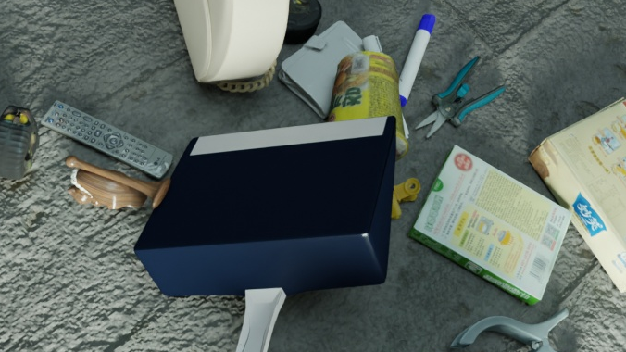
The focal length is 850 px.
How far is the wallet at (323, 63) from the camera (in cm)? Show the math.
Edge pixels: (356, 33), (297, 97)
Physical span across the view ≈ 10.4 cm
Span in the image = √((356 - 297)² + (97 - 33)²) = 87 px
Depth = focal length · physical span / span in the image = 850 · 10.4 / 87 = 101.6 cm
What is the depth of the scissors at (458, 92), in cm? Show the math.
Edge pixels: (415, 128), (505, 86)
Physical span across the view ≈ 12.5 cm
Span in the image = √((505 - 415)² + (128 - 86)²) = 99 px
Depth = focal length · physical span / span in the image = 850 · 12.5 / 99 = 107.3 cm
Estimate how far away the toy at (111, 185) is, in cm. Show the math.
Edge pixels: (65, 164), (168, 187)
Physical span across the view ≈ 10.6 cm
Span in the image = √((168 - 65)² + (187 - 164)²) = 106 px
Depth = focal length · physical span / span in the image = 850 · 10.6 / 106 = 85.0 cm
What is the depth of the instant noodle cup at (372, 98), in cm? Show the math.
Edge pixels: (348, 55), (400, 158)
Physical span across the view ≈ 13.0 cm
Span in the image = √((400 - 348)² + (158 - 55)²) = 115 px
Depth = focal length · physical span / span in the image = 850 · 13.0 / 115 = 96.1 cm
